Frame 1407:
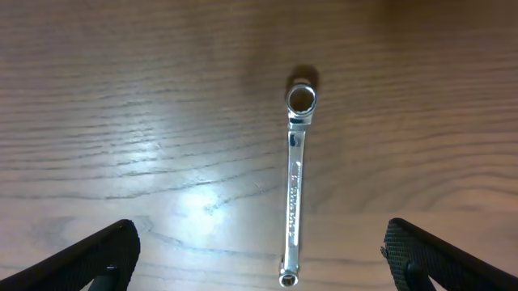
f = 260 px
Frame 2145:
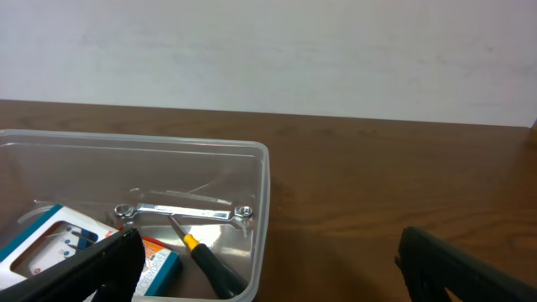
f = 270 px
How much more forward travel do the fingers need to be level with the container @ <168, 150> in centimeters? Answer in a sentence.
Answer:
The remaining forward travel before the fingers are even with the container @ <168, 150> is 20.0 cm.
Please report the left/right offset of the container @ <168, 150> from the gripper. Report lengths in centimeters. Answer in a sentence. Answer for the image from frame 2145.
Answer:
To be in line with the container @ <168, 150>, the fingertips should slide 10.9 cm to the left.
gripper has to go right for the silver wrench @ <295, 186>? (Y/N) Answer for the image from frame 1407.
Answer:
Y
